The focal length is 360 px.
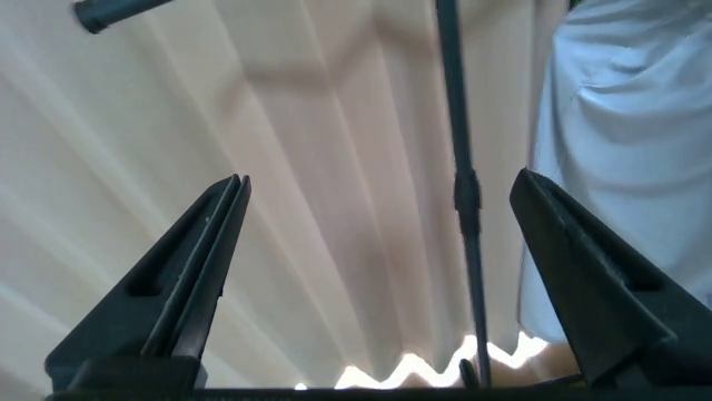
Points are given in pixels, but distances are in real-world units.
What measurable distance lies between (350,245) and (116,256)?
45.0 cm

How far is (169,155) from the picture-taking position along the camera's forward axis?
575 millimetres

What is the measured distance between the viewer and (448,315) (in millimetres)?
984

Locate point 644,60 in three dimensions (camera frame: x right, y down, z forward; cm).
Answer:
(44.4, -21.4, 53.3)

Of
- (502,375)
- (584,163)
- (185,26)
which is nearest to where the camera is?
(185,26)

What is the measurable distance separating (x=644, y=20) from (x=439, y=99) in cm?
30.2

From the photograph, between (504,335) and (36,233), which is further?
(504,335)

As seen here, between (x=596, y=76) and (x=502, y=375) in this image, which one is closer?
(x=596, y=76)

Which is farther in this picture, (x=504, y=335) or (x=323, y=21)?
(x=504, y=335)

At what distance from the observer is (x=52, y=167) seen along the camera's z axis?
53.4 cm

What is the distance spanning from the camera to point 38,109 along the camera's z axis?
1.584 ft

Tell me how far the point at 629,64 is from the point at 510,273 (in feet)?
1.731

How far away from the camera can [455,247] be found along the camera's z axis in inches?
31.75

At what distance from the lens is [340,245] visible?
2.553 ft

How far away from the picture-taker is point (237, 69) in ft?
1.710

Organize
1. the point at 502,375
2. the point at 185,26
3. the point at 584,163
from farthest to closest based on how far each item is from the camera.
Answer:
1. the point at 502,375
2. the point at 584,163
3. the point at 185,26

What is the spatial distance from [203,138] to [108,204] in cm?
19.9

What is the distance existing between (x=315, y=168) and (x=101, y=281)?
1.540 ft

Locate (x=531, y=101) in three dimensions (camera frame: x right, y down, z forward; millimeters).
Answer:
(304, -169, 600)

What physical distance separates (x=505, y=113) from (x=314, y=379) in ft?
3.016

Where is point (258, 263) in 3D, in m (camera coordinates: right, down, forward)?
(-0.195, 0.129, 0.766)

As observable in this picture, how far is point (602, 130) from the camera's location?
607mm

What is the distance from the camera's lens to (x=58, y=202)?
0.568 m
